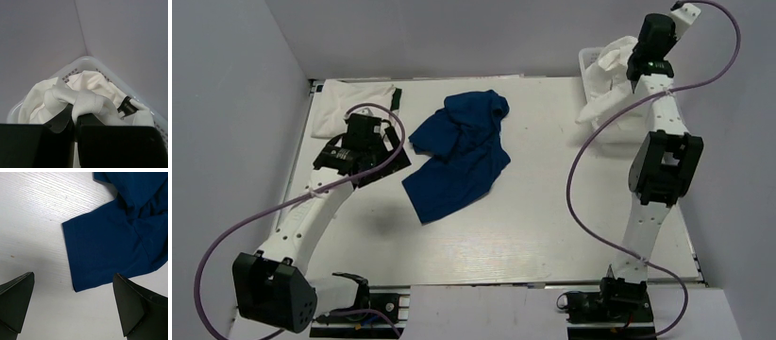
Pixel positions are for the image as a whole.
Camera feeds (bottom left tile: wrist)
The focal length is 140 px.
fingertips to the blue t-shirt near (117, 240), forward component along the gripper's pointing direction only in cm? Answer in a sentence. I'd say 15.0 centimeters.
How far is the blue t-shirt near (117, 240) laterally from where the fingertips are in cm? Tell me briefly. 9.1 centimeters right, approximately.
